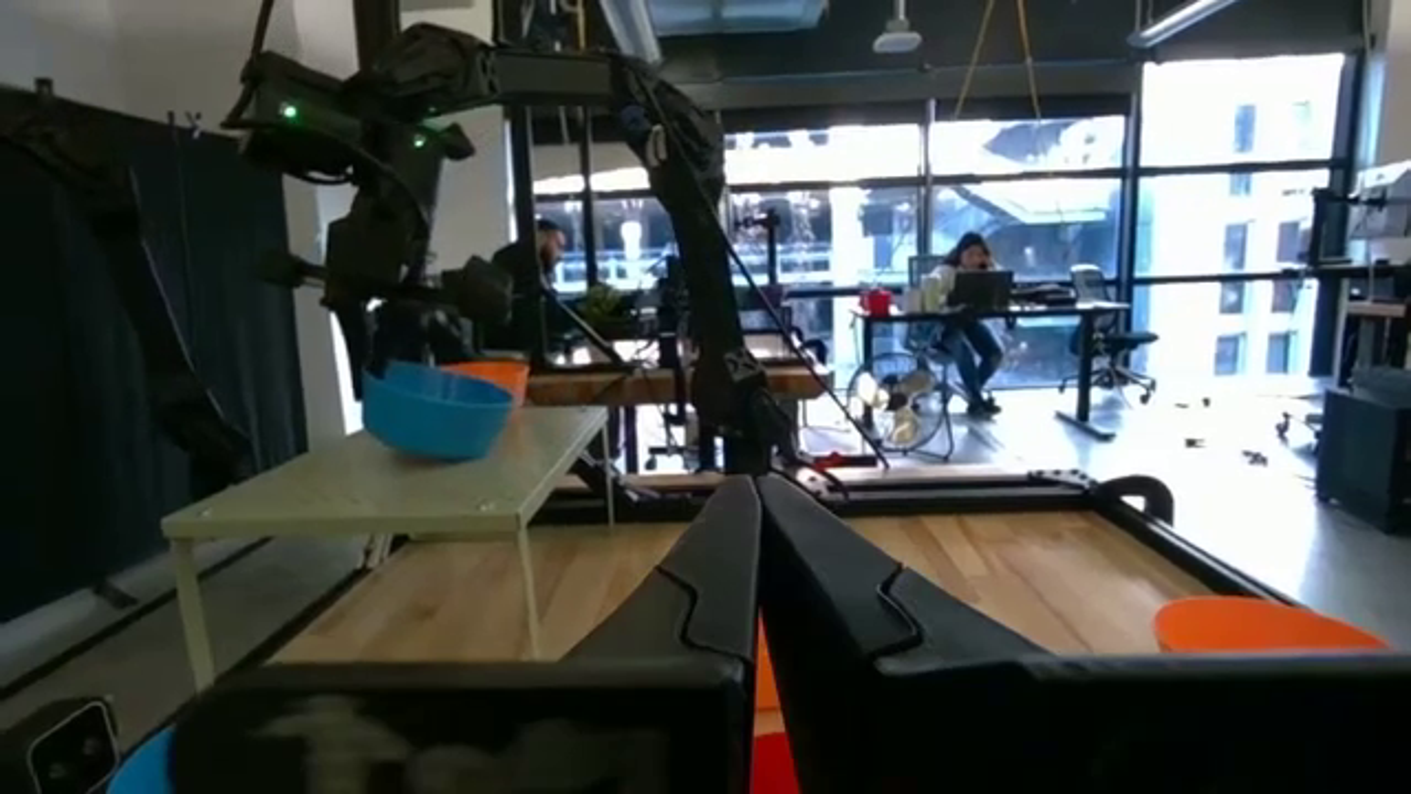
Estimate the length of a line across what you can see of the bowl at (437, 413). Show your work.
True span: about 10.2 cm
Edge pixels: (361, 403), (503, 423)
Span in the image = sqrt((503 - 361)^2 + (423 - 403)^2) = 143 px
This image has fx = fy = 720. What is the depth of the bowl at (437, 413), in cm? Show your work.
Distance from the camera = focal length * true span / span in the image = 720 * 10.2 / 143 = 51.4 cm
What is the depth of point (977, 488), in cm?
80.8
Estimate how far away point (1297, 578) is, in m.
2.437
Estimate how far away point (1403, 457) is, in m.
2.812
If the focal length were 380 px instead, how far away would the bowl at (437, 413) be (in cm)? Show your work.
Distance from the camera = focal length * true span / span in the image = 380 * 10.2 / 143 = 27.1 cm
